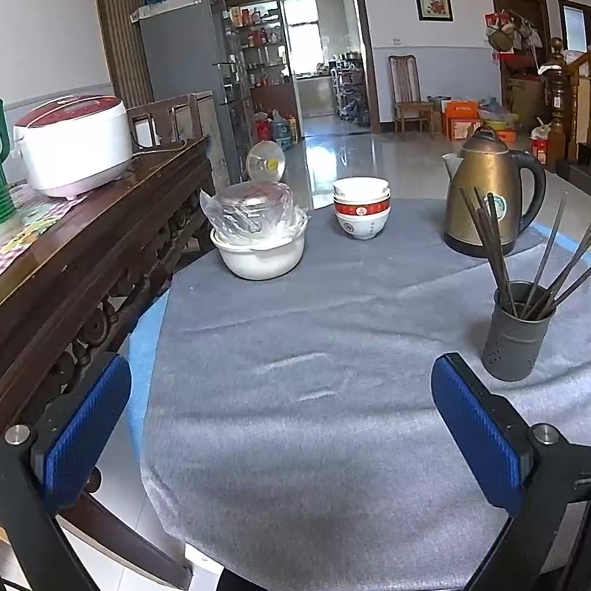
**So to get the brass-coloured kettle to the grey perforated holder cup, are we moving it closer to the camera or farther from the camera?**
closer

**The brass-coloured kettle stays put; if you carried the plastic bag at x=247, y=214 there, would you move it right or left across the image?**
right

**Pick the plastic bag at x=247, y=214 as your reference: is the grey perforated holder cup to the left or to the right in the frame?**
right

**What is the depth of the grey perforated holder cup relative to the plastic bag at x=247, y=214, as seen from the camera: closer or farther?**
closer

